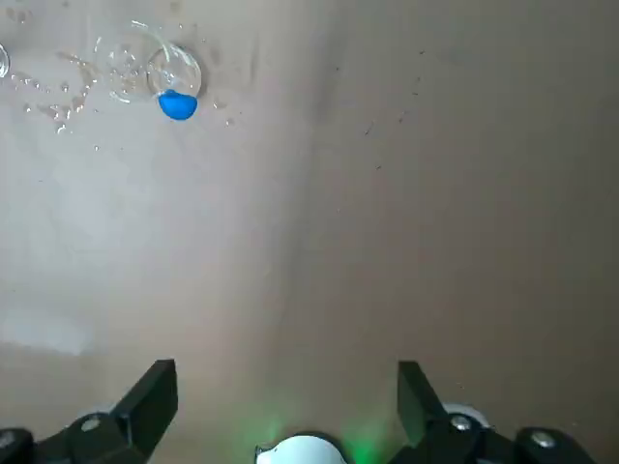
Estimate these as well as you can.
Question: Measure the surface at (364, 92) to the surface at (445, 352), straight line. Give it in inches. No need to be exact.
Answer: 18

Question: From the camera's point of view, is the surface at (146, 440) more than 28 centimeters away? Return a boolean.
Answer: False

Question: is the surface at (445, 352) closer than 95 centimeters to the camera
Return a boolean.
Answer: True

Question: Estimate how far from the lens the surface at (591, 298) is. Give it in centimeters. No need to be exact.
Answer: 60

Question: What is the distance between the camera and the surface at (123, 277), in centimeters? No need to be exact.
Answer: 63

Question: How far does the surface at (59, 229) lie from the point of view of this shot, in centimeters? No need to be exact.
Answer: 62

